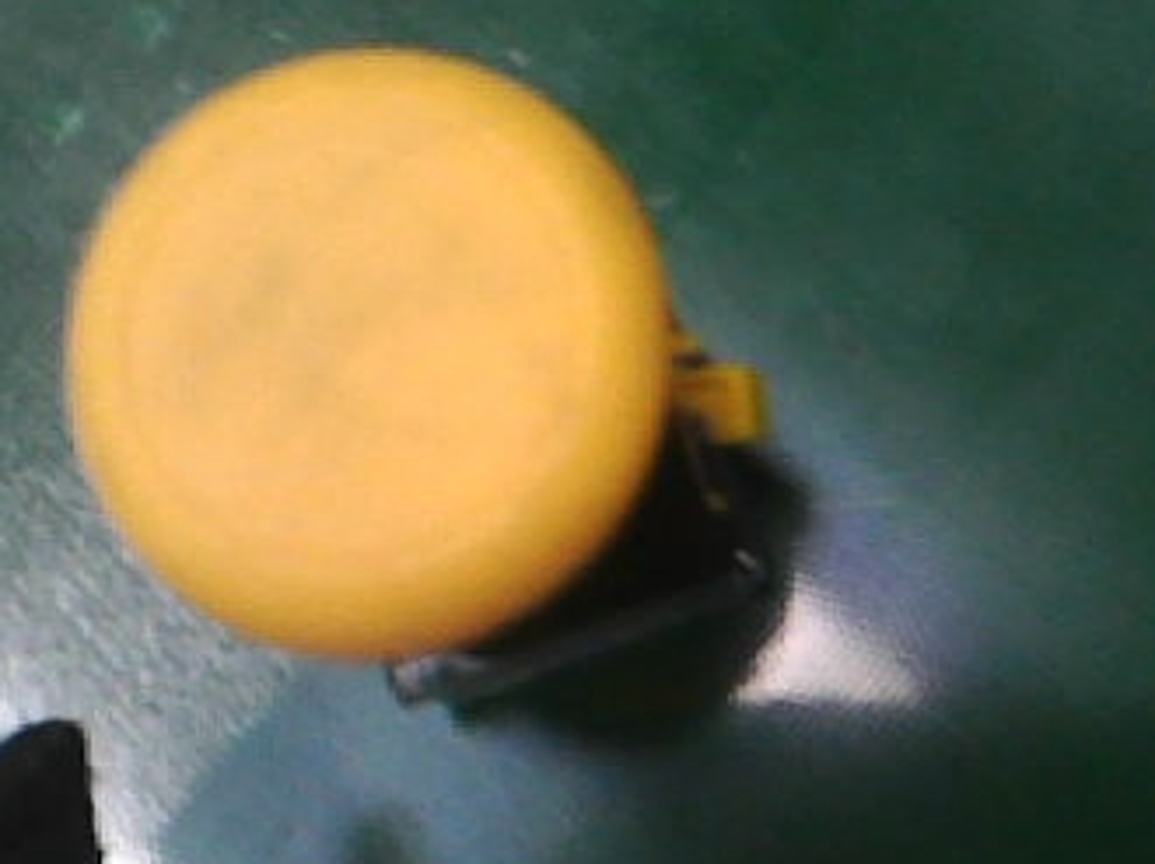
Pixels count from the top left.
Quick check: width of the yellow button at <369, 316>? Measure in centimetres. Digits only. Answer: 3.1
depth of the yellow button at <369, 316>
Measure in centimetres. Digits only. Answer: 8.5
